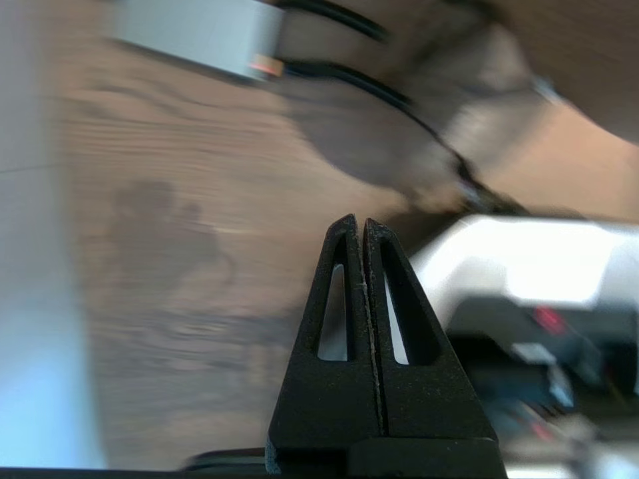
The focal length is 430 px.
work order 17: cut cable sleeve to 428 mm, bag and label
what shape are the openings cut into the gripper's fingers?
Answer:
long and narrow, tapering toward the tip
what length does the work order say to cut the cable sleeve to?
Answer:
428 mm
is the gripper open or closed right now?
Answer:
closed
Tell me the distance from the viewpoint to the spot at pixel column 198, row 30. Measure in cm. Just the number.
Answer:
59.8
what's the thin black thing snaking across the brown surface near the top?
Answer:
a cable
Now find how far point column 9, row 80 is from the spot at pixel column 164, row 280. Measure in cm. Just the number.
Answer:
36.8
